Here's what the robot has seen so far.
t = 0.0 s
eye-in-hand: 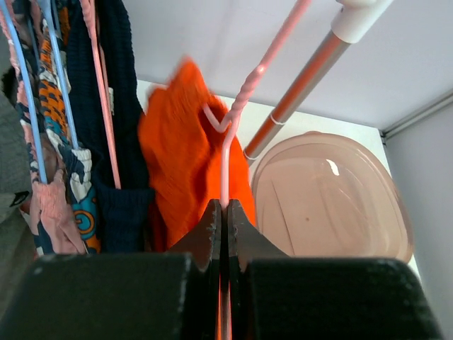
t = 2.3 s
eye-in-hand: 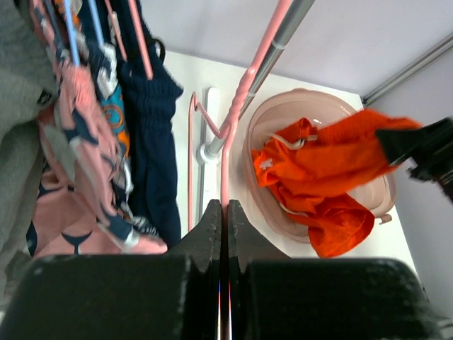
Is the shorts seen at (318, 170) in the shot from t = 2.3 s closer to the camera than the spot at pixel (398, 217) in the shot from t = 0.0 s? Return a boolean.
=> True
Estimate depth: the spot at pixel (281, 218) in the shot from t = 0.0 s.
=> 67.1 cm
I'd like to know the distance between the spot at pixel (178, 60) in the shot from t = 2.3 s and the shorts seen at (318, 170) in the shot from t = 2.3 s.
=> 45.0 cm
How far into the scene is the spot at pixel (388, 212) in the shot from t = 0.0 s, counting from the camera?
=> 70.9 cm
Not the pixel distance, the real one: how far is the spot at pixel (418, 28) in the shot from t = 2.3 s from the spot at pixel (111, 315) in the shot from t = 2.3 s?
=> 97.1 cm
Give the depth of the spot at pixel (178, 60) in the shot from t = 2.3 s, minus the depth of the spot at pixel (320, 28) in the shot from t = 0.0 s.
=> 15.0 cm
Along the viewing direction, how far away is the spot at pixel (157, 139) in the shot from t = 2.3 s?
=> 24.7 cm
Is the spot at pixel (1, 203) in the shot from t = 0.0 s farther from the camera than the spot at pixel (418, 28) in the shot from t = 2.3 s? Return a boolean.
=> False
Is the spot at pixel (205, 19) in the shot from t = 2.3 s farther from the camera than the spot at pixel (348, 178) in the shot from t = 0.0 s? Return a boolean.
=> False
